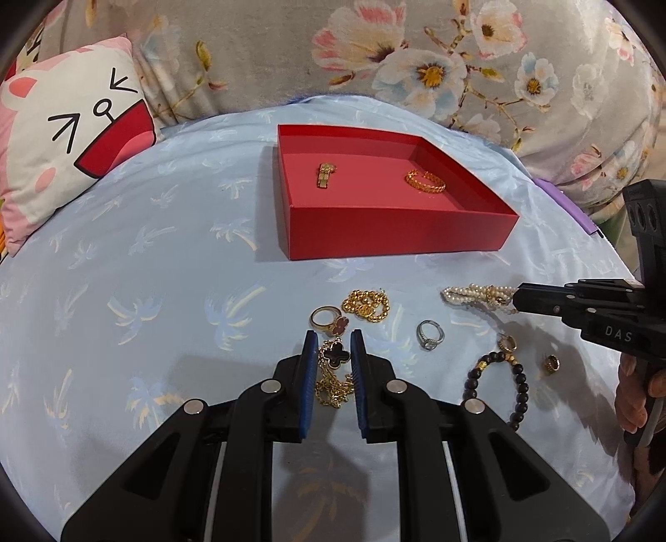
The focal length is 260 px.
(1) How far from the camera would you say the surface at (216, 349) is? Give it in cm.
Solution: 13.7
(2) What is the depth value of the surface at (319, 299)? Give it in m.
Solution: 0.176
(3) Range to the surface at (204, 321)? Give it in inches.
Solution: 5.9
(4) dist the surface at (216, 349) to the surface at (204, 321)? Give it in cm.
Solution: 2.3
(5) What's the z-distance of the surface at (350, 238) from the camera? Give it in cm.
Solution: 19.5
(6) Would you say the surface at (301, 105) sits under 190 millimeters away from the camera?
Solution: No.
